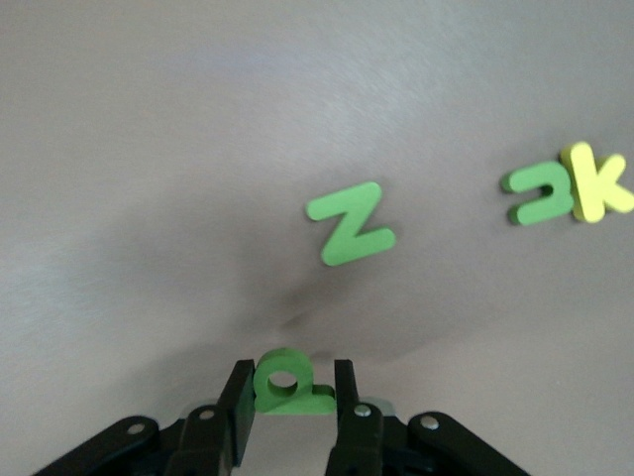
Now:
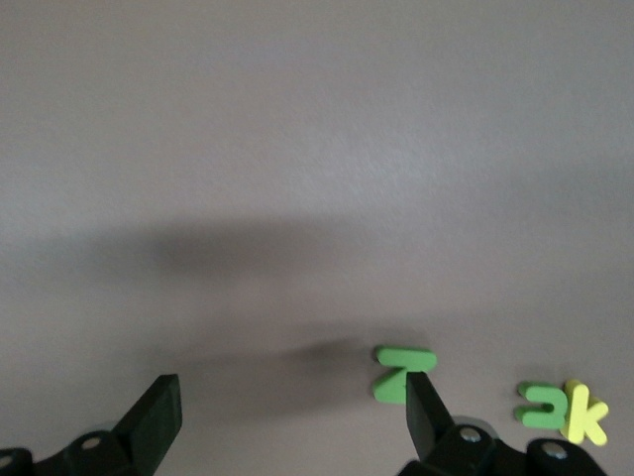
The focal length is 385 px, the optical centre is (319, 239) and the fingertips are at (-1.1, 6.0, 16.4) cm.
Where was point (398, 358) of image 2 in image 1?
[331, 204]
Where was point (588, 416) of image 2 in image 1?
[602, 181]
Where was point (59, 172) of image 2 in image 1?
out of view
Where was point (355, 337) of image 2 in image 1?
[275, 203]
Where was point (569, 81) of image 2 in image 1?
out of view
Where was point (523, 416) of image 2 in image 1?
[518, 215]
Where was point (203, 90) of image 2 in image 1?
out of view
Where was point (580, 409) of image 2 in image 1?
[587, 176]
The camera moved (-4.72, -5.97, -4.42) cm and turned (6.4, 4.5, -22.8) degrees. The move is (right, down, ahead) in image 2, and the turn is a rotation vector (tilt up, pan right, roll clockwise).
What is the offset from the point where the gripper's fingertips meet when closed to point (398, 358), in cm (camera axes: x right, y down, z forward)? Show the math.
Match in image 1: (331, 204)
Lens distortion: small
Without the rotation = (331, 204) rotated by (-6.4, -4.5, 22.8) degrees = (306, 247)
Parallax in y = 247 - 358 = -111 px
Pixels from centre = 247 - 239 = 8 px
Depth = (focal length * move down - pixels from centre * move ahead) / parallax = (385 * (-5.97) - 8 * (-4.42)) / (-111) = (-2298.45 - (-35.36)) / (-111) = -2263.09 / (-111) = 20.4 cm
Right of the camera = (x - centre x) * depth / focal length = (398 - 319) * 20.4 / 385 = 4.2 cm
Down from the camera = (y - centre y) * depth / focal length = (358 - 239) * 20.4 / 385 = 6.3 cm
From the fingertips = (right, down, depth) - fingertips = (4.2, 6.3, 20.4) - (-1.1, 6.0, 16.4) = (5.3, 0.3, 4.0) cm
Would closing now pinch that exact spot? no
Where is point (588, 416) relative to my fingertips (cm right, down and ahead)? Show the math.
Match in image 1: (602, 181)
Lens distortion: small
Without the rotation = (602, 181) rotated by (-6.4, -4.5, 22.8) degrees = (552, 328)
Parallax in y = 328 - 416 = -88 px
Pixels from centre = 328 - 239 = 89 px
Depth = (focal length * move down - pixels from centre * move ahead) / parallax = (385 * (-5.97) - 89 * (-4.42)) / (-88) = (-2298.45 - (-393.38)) / (-88) = -1905.07 / (-88) = 21.6 cm
Right of the camera: about 15.3 cm
Down from the camera: about 10.1 cm
From the fingertips = (right, down, depth) - fingertips = (15.3, 10.1, 21.6) - (-1.1, 6.0, 16.4) = (16.4, 4.1, 5.2) cm
Would closing now pinch that exact spot? no
